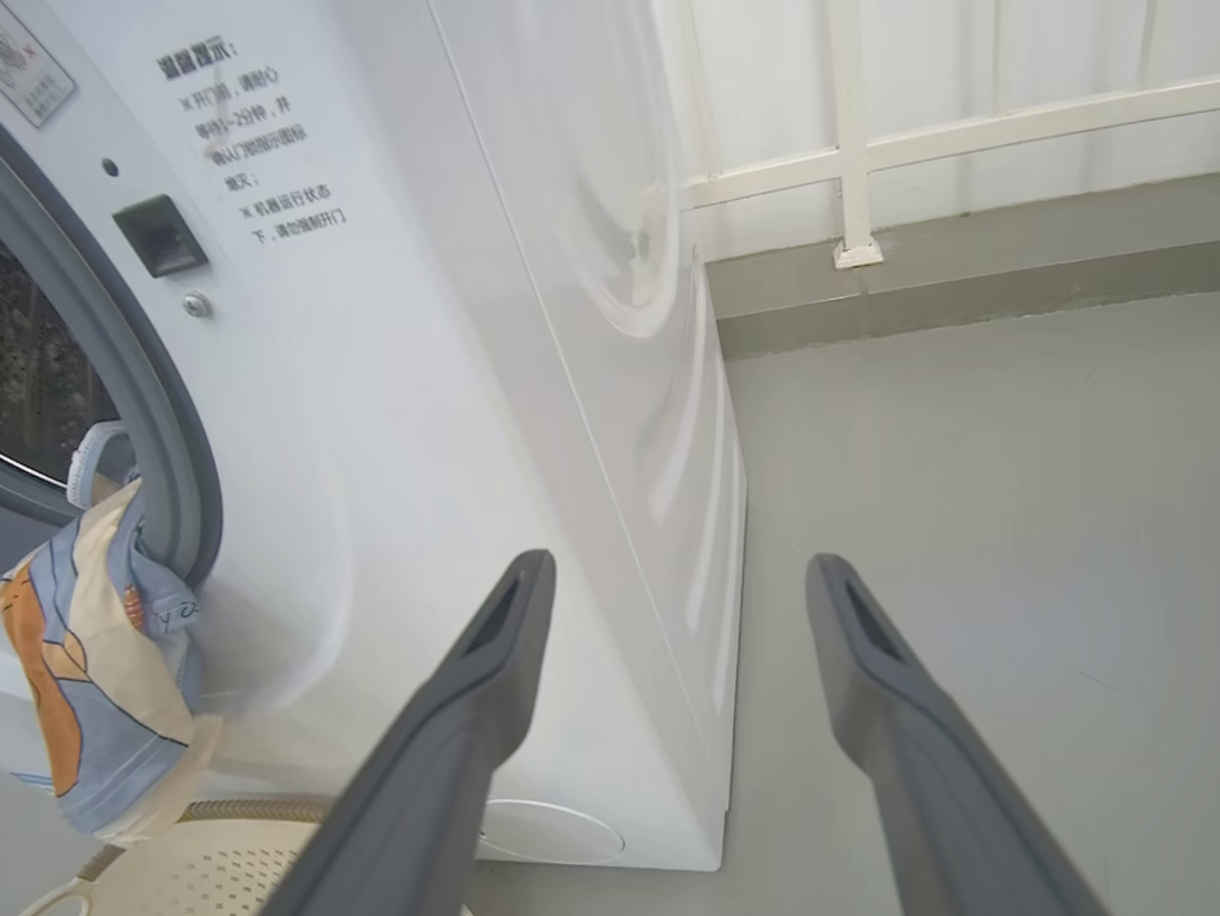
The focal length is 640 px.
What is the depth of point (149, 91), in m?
0.138
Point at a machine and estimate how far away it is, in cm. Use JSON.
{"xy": [504, 323], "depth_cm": 18.5}
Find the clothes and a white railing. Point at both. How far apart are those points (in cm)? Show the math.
Clothes: at (91, 674), depth ~ 28.3 cm
White railing: at (856, 157), depth ~ 77.0 cm
Gap in the image plane ~ 69.0 cm
Depth gap = 77.0 - 28.3 = 48.7 cm
Total distance = sqrt(gap in the image plane**2 + depth gap**2) = sqrt(69.0**2 + 48.7**2) = 84.5 cm
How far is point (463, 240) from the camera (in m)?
0.168
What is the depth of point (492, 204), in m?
0.183
